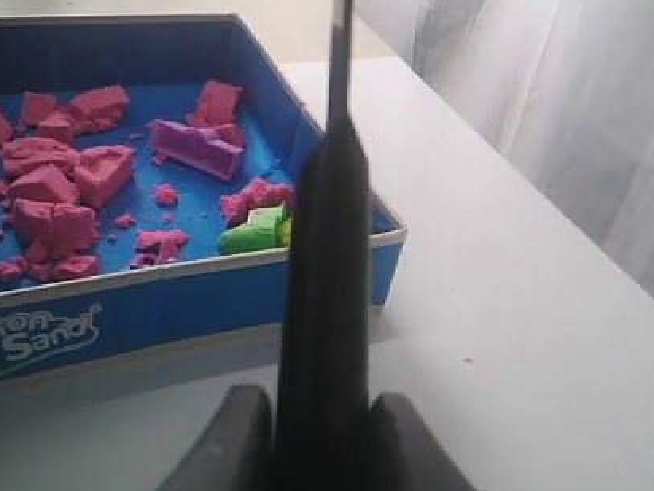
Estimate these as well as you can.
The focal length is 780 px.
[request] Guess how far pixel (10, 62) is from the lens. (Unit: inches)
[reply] 23.8 inches
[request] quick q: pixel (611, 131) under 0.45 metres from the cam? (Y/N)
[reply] N
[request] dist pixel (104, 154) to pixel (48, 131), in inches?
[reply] 2.6 inches
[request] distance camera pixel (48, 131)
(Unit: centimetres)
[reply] 57.0 centimetres
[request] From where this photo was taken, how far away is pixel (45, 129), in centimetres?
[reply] 57.0 centimetres
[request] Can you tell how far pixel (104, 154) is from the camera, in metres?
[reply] 0.534 metres
